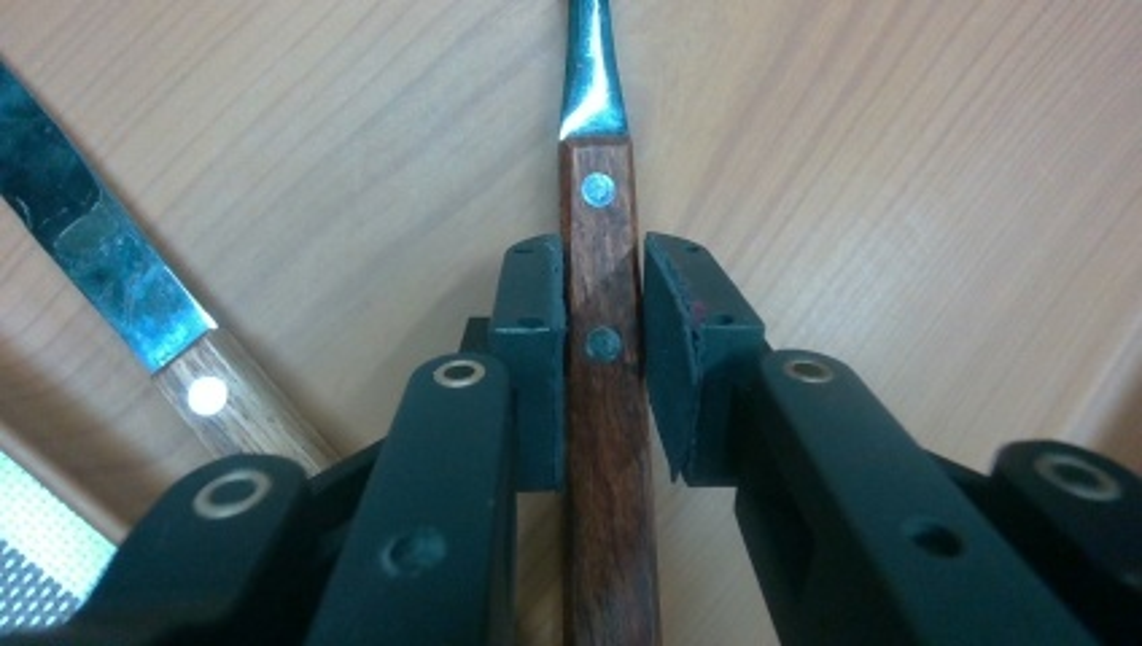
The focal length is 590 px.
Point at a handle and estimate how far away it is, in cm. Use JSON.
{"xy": [216, 386], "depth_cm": 12.5}
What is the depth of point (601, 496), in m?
0.100
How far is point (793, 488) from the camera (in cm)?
6.6
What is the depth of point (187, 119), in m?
0.128
